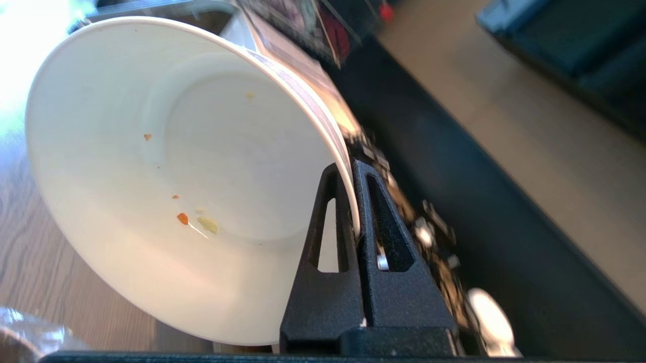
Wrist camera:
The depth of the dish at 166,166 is 0.159 m.
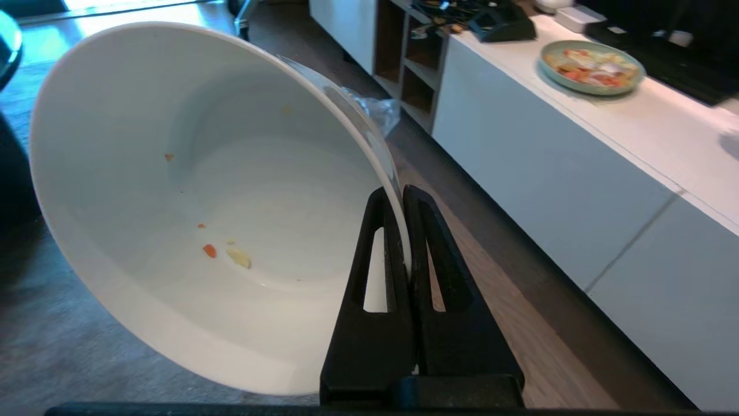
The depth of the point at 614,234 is 0.646 m.
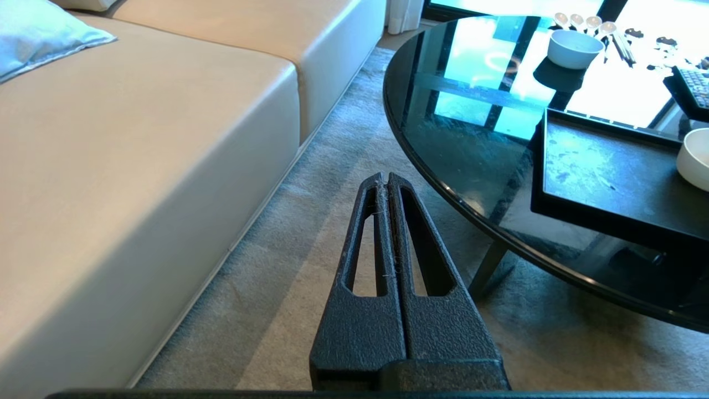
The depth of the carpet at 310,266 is 0.933 m.
